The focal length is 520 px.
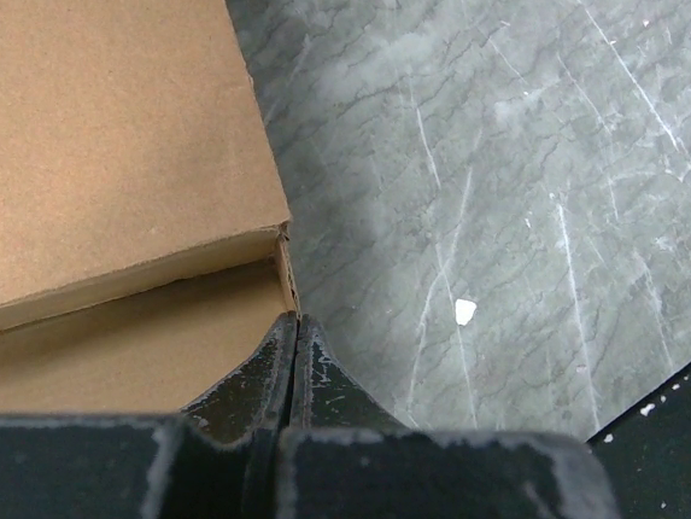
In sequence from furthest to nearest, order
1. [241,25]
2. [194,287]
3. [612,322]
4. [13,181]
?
[612,322] → [241,25] → [194,287] → [13,181]

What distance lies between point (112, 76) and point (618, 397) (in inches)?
8.47

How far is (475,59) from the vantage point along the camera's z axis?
20.9 cm

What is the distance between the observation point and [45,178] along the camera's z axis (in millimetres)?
116

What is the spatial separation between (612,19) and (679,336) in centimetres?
13.5

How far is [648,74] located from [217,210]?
197 mm

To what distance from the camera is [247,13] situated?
0.194m

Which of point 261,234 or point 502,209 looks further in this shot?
point 502,209

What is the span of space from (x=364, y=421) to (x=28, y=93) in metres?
0.106

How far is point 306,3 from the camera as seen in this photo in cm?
19.8

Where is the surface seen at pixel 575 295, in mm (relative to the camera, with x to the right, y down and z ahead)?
(93, 14, 213)

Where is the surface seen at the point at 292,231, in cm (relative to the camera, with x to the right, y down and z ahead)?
(-2.0, -1.1, 19.4)

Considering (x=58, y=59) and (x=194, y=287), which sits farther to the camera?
(x=194, y=287)

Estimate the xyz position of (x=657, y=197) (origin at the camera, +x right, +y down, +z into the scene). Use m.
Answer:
(0.130, -0.026, 0.221)

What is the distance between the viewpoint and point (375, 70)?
20.2 cm

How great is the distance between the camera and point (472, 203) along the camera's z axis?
0.679 feet

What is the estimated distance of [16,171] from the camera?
4.54 inches

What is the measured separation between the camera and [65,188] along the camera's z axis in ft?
0.384

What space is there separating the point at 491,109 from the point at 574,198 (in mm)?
50

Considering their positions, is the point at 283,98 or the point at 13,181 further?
the point at 283,98

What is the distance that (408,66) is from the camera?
0.204m

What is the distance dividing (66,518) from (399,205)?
0.180 m

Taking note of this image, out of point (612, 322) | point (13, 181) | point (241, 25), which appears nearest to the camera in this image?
point (13, 181)
